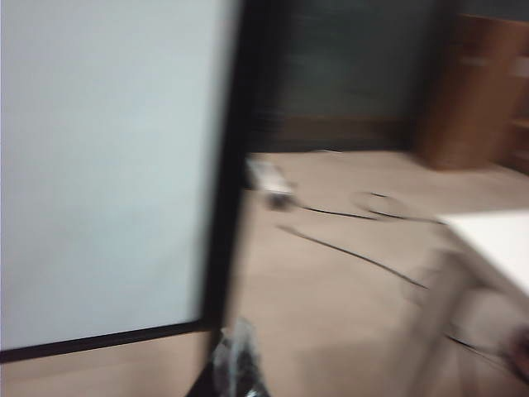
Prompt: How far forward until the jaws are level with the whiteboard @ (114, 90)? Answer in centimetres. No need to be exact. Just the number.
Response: 20

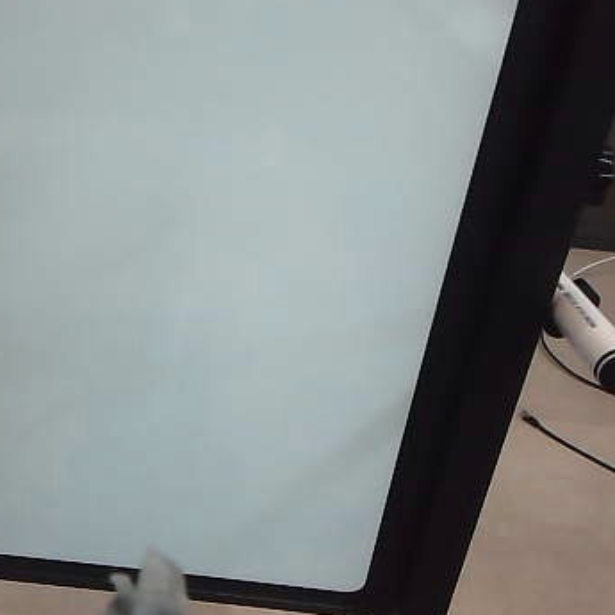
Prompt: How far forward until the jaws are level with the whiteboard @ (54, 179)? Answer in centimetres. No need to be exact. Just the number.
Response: 21

